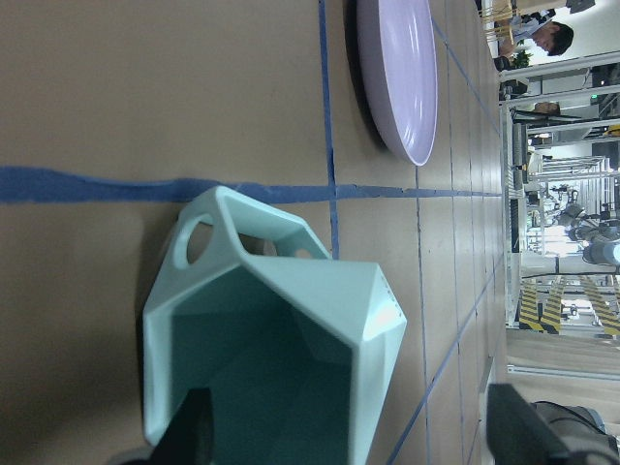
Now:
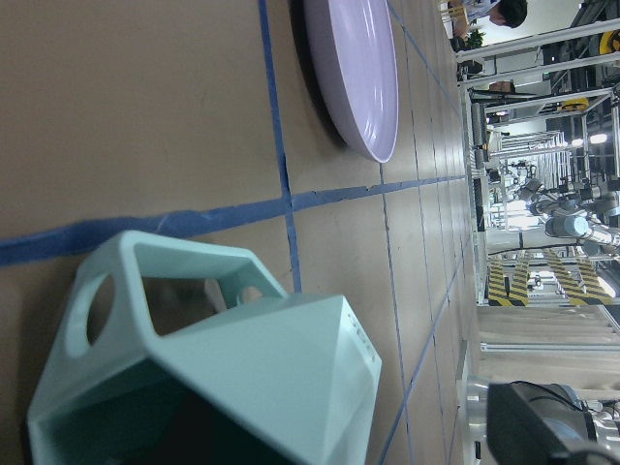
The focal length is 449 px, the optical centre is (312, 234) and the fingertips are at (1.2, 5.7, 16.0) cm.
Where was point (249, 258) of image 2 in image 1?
[303, 225]
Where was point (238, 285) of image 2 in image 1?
[292, 247]
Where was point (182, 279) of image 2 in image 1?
[249, 237]
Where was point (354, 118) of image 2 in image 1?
[395, 122]
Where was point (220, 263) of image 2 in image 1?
[281, 225]
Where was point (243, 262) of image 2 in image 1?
[298, 227]
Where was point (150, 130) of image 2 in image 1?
[232, 115]
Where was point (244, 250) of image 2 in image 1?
[299, 218]
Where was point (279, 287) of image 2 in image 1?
[326, 252]
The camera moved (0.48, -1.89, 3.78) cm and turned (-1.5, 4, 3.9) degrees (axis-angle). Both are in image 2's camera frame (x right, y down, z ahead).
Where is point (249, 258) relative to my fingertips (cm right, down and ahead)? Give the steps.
In image 1: (303, 225)
Lens distortion: small
Without the rotation = (303, 225) rotated by (1.5, -4, -3.9) degrees = (271, 215)
Parallax in y = 215 - 258 = -43 px
Pixels from centre = 215 - 234 = -19 px
Depth = (focal length * move down - pixels from centre * move ahead) / parallax = (449 * (-1.89) - (-19) * 3.78) / (-43) = (-848.61 - (-71.82)) / (-43) = -776.79 / (-43) = 18.1 cm
Right of the camera = (x - centre x) * depth / focal length = (249 - 312) * 18.1 / 449 = -2.5 cm
Down from the camera = (y - centre y) * depth / focal length = (258 - 234) * 18.1 / 449 = 1.0 cm
Offset = (right, down, depth) - fingertips = (-2.5, 1.0, 18.1) - (1.2, 5.7, 16.0) = (-3.7, -4.7, 2.1) cm
Between the fingers? no
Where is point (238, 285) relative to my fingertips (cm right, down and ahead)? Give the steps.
In image 1: (292, 247)
Lens distortion: small
Without the rotation = (292, 247) rotated by (1.5, -4, -3.9) degrees = (261, 238)
Parallax in y = 238 - 285 = -47 px
Pixels from centre = 238 - 234 = 4 px
Depth = (focal length * move down - pixels from centre * move ahead) / parallax = (449 * (-1.89) - 4 * 3.78) / (-47) = (-848.61 - 15.12) / (-47) = -863.73 / (-47) = 18.4 cm
Right of the camera = (x - centre x) * depth / focal length = (238 - 312) * 18.4 / 449 = -3.0 cm
Down from the camera = (y - centre y) * depth / focal length = (285 - 234) * 18.4 / 449 = 2.1 cm
Offset = (right, down, depth) - fingertips = (-3.0, 2.1, 18.4) - (1.2, 5.7, 16.0) = (-4.2, -3.6, 2.4) cm
Between the fingers? no
